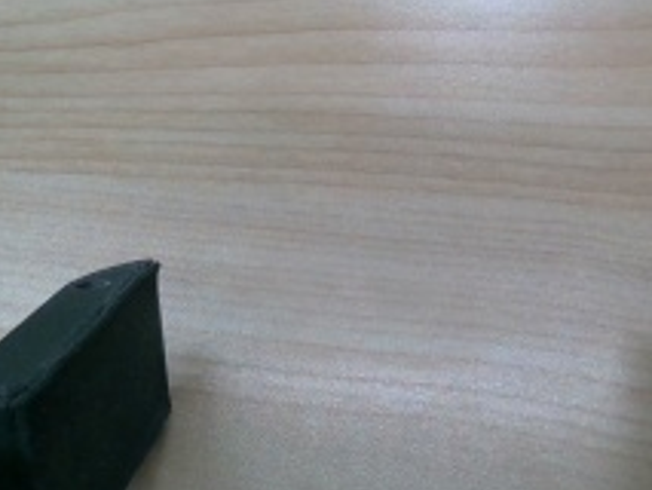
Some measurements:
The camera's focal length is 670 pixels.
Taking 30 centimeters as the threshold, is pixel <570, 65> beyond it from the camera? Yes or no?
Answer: no
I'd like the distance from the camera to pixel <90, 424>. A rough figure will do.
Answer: 7 centimeters or so.
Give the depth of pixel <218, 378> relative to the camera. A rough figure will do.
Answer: About 11 centimeters.
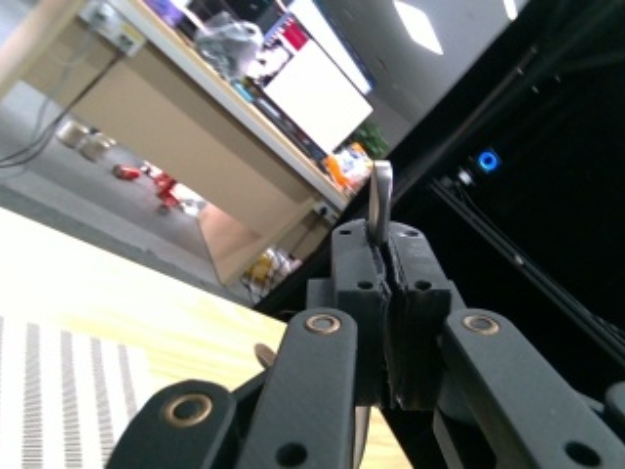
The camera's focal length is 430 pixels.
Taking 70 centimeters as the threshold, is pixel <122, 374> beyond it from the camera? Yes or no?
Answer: no
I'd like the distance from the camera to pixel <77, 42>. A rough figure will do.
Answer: 131 centimeters or so.
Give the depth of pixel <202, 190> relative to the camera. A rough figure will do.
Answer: About 181 centimeters.
